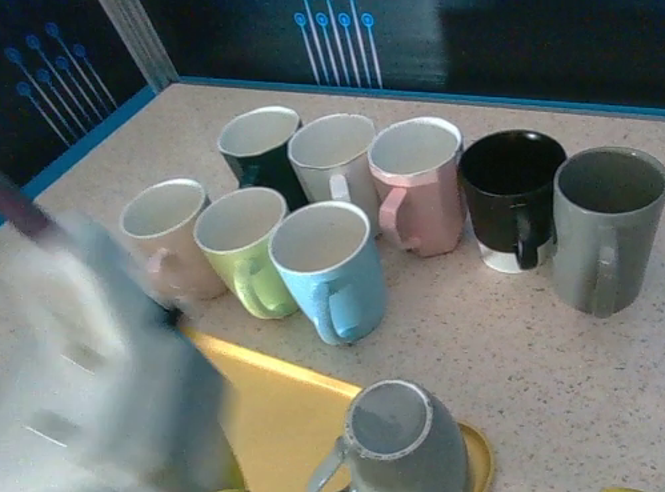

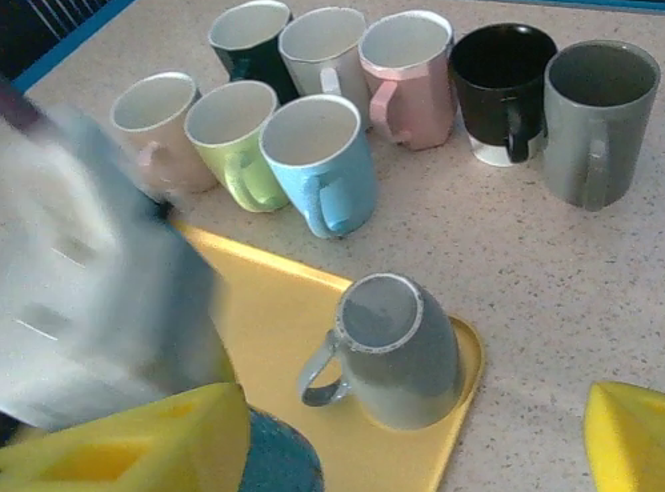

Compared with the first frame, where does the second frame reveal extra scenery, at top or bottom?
Bottom
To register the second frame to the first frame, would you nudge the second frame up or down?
Down
